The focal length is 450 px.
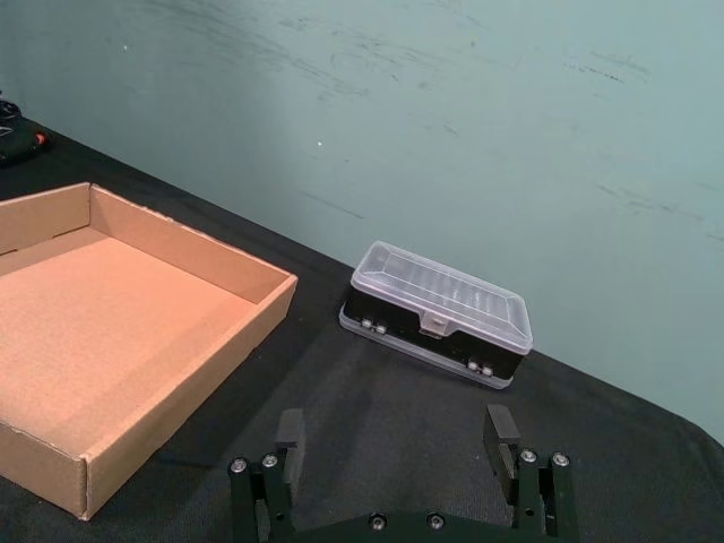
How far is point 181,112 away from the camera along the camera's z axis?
31.11 inches

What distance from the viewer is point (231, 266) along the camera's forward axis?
36.2cm

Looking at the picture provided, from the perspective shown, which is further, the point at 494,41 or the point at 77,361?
the point at 494,41

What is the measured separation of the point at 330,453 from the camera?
267 millimetres

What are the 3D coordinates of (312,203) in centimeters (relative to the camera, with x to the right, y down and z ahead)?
(-8.3, -12.0, 76.7)

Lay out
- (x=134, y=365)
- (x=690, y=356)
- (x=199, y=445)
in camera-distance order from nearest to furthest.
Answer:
(x=199, y=445) < (x=134, y=365) < (x=690, y=356)

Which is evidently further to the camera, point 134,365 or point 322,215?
point 322,215

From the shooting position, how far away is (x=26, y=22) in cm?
83.4

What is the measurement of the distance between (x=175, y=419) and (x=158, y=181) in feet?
1.15

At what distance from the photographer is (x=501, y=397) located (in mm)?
367

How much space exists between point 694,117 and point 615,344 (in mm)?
331

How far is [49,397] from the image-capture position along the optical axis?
9.33 inches

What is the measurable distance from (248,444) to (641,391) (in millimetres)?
672

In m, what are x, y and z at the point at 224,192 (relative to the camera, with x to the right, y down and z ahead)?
(-0.252, -0.147, 0.822)

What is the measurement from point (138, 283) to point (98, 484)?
7.23 inches

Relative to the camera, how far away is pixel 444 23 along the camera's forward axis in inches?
23.66

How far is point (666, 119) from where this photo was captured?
55.3 centimetres

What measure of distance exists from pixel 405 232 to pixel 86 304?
506 mm

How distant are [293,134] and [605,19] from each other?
46.0 cm

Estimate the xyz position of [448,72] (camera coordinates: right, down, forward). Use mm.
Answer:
(122, -280, 621)

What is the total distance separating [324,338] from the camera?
0.36 metres

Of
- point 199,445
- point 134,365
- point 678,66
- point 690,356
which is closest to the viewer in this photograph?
point 199,445

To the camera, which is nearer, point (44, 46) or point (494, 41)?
point (494, 41)
